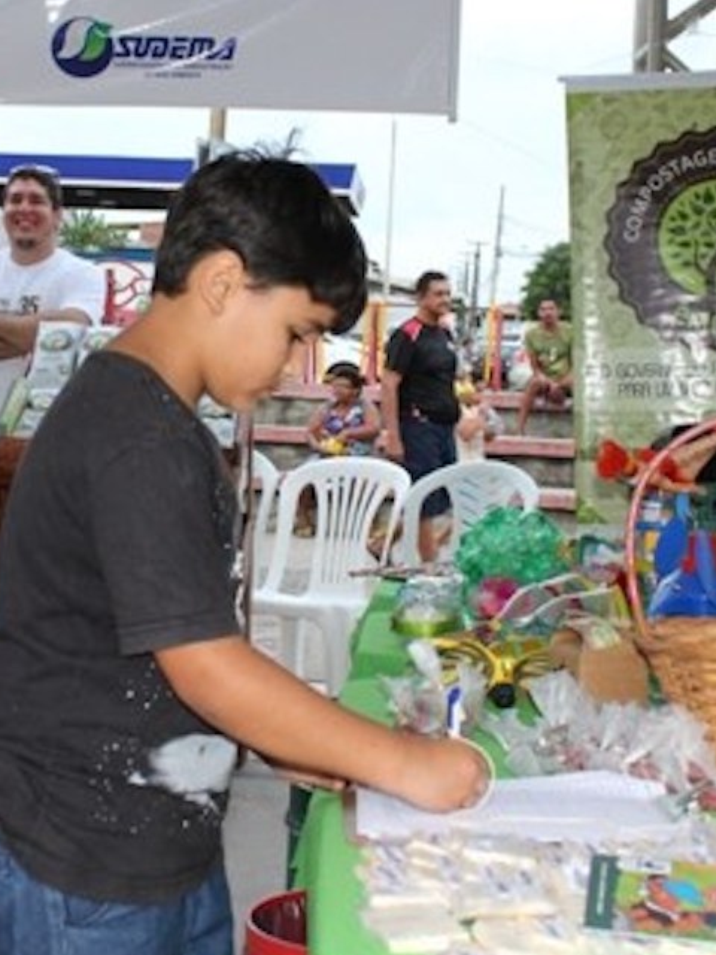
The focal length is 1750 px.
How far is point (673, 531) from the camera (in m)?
2.561
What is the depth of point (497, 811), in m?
1.725
